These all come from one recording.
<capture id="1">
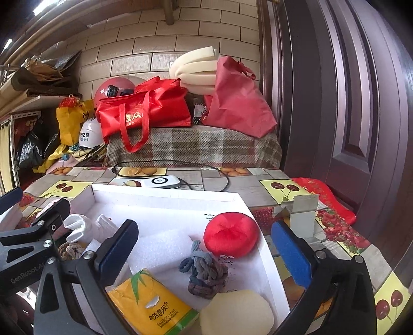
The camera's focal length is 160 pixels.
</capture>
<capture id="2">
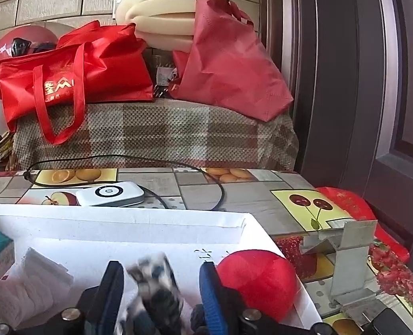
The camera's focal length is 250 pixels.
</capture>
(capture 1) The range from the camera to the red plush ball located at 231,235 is 7 inches.
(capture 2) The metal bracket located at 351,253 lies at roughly 8 inches from the camera.
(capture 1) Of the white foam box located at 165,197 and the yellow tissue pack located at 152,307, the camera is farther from the white foam box.
